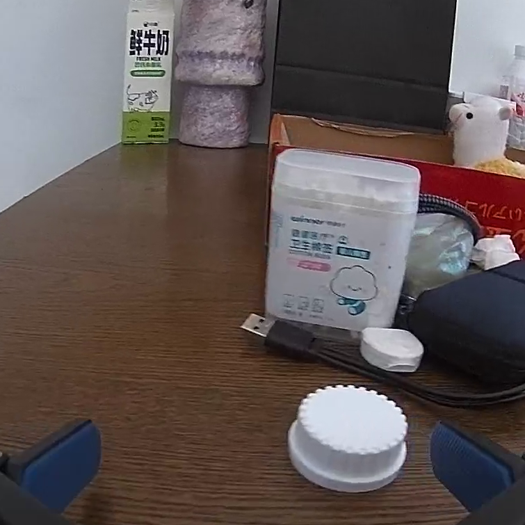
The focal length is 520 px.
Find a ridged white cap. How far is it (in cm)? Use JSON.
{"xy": [345, 433], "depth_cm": 16.2}
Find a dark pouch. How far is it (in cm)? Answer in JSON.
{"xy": [500, 323], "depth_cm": 21.6}
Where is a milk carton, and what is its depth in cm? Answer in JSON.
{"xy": [149, 47], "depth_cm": 68.9}
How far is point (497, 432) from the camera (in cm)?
19.0
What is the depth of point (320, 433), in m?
0.16
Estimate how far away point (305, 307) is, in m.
0.24
